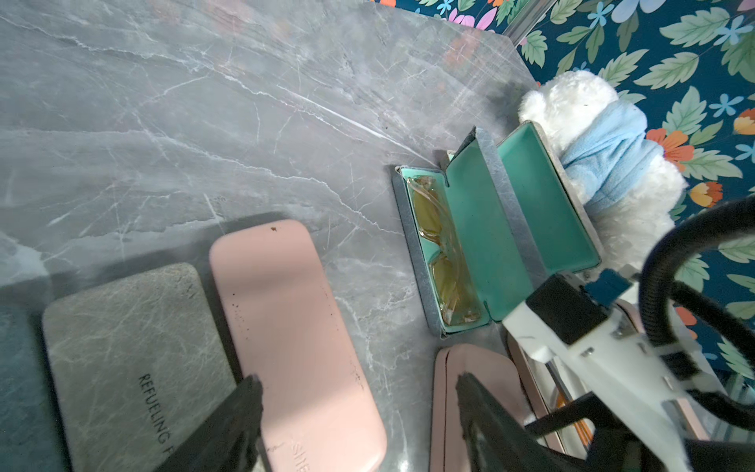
- the white teddy bear distance (gripper tips): 43.0 cm
- in-plane offset from the gripper axis to the pink case at x=323, y=431: left 2.6 cm, then down 7.8 cm
- the grey case at x=142, y=376 left/right of gripper: left
- gripper lateral delta to the teal case at x=525, y=231: right 12.7 cm
- fingertips to the pink case at x=323, y=431 along approach axis: 2.7 cm
